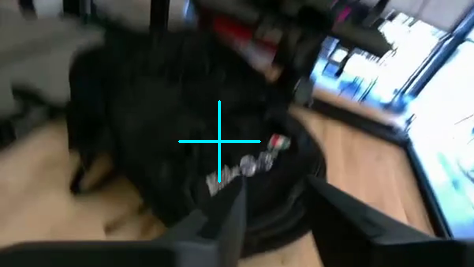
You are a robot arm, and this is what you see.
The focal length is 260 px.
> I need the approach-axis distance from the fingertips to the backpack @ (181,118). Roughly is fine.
~25 centimeters
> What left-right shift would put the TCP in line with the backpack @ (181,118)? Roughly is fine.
11 centimeters to the left
